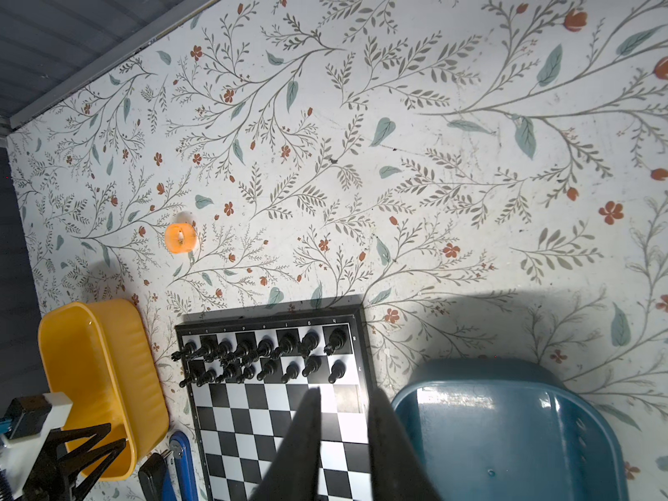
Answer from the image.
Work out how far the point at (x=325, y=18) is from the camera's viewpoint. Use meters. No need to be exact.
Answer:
0.30
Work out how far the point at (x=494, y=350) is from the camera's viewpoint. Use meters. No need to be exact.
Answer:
0.27
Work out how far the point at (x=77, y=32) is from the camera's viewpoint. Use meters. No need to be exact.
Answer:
0.42
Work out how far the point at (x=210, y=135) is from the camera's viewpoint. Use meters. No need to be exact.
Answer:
0.37
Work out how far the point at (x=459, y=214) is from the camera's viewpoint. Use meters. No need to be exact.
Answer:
0.27
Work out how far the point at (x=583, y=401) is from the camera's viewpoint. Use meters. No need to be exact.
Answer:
0.19
